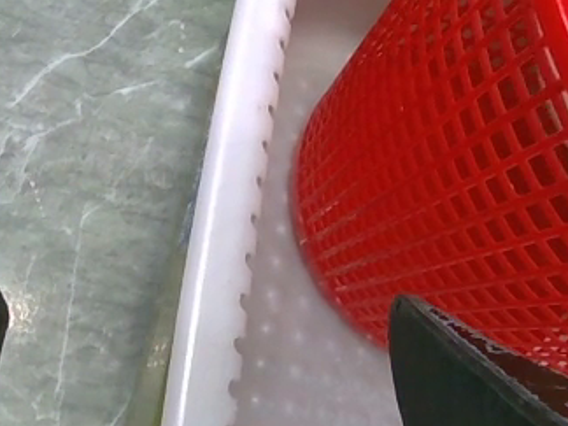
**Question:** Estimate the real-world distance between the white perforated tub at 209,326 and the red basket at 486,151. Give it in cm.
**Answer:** 9 cm

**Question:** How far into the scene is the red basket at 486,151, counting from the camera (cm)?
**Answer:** 20 cm

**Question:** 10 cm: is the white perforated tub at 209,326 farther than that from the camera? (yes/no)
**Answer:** yes

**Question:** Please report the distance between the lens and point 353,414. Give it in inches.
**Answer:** 14 in

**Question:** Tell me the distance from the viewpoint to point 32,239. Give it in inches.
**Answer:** 13 in

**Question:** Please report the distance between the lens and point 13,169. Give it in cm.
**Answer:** 34 cm

